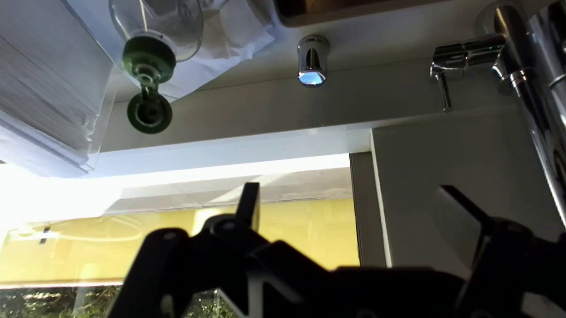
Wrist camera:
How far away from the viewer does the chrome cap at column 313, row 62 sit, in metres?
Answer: 0.439 m.
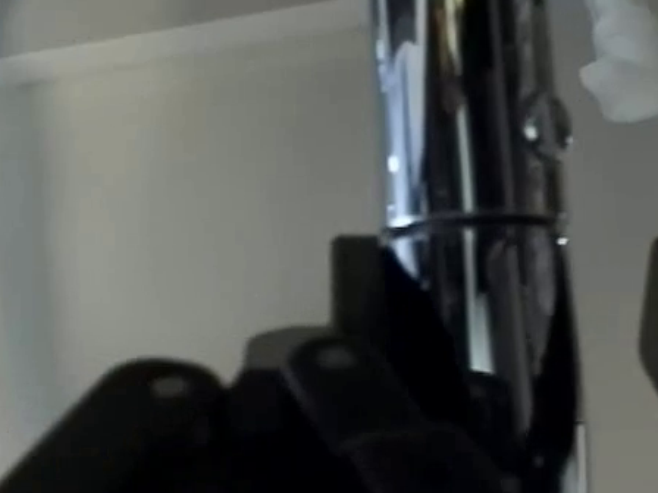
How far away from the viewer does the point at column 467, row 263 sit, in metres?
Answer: 0.152 m.
